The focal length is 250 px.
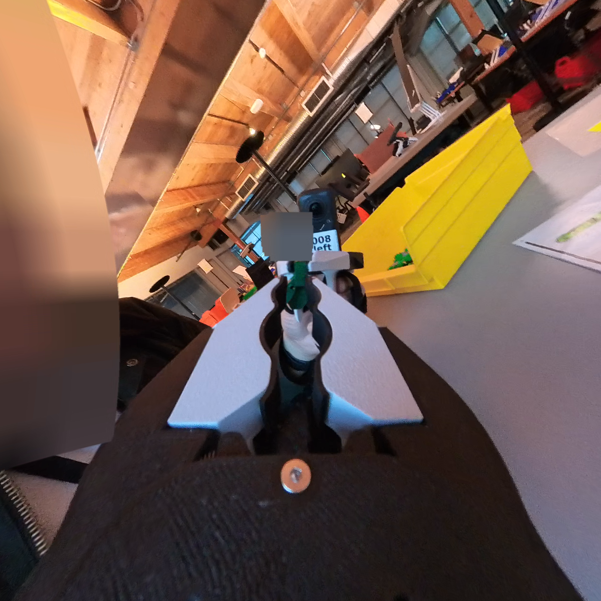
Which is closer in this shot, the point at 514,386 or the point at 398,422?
the point at 398,422

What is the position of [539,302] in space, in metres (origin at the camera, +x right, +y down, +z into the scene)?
(0.199, 0.002, 0.210)

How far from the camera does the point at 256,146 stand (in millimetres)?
2748

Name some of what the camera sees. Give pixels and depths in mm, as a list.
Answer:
- yellow bin (455, 211): 324 mm
- paper sheet (572, 234): 237 mm

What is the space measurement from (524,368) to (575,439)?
5.4cm

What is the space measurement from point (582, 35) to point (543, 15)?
0.41 metres

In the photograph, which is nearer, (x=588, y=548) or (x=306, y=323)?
(x=588, y=548)

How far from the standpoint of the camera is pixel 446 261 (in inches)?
12.65

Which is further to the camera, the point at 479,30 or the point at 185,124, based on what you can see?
the point at 479,30

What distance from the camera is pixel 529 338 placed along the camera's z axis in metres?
0.19

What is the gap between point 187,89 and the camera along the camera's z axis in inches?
118.07

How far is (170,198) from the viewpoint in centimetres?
492.8

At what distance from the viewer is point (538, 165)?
38.6 cm

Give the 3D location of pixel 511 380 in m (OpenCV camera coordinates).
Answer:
(0.151, 0.057, 0.180)

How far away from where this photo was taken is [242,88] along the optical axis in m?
4.10

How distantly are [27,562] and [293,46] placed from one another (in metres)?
6.33

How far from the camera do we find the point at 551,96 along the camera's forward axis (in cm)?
217.2

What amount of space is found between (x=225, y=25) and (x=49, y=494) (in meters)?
4.08
